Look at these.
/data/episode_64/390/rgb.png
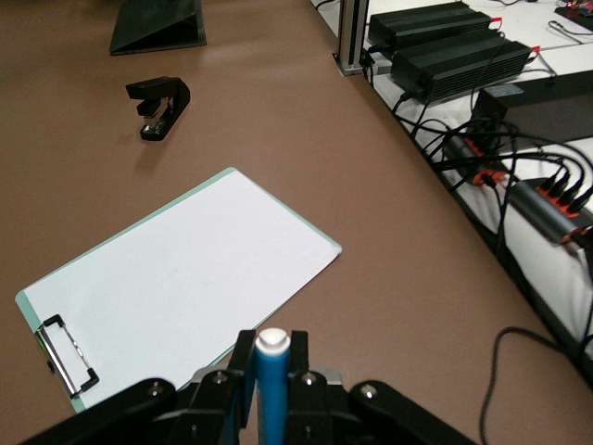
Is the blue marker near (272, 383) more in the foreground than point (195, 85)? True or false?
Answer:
true
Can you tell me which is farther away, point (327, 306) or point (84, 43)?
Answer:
point (84, 43)
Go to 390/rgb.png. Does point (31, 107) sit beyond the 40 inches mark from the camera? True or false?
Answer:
false
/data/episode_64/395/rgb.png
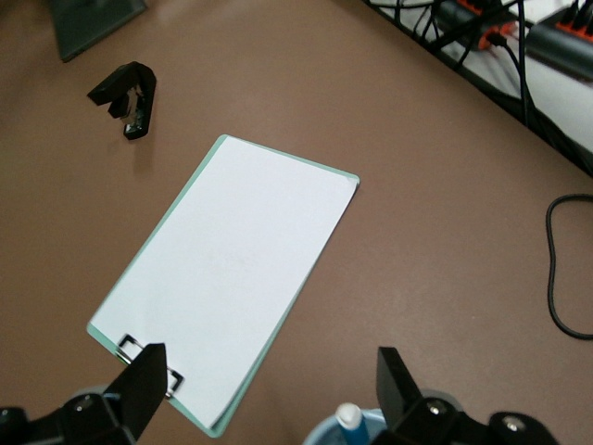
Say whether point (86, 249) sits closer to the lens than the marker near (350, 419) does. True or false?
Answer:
false
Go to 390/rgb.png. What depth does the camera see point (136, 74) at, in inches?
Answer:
28.8 inches
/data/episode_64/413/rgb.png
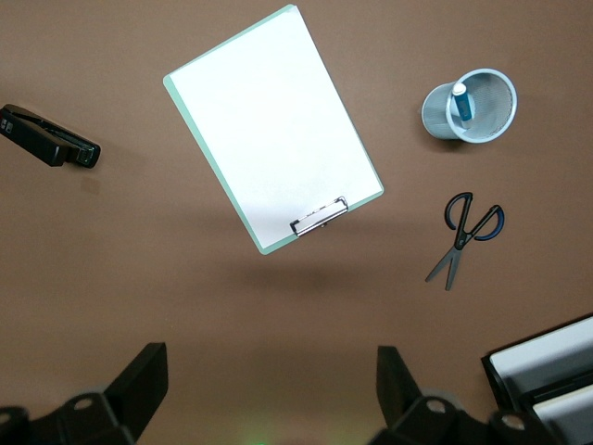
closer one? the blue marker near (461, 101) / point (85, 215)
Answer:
the blue marker near (461, 101)
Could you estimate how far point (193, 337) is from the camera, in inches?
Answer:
24.1 inches
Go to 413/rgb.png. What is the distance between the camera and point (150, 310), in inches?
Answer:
23.7 inches
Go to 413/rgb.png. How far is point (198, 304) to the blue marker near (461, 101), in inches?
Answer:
19.6 inches
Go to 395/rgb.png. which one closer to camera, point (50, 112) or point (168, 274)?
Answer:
point (168, 274)
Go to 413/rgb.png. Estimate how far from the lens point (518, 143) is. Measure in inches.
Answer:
21.7 inches
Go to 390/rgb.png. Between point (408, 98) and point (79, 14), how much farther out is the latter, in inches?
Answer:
12.5 inches
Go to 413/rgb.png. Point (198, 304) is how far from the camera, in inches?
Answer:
23.6 inches
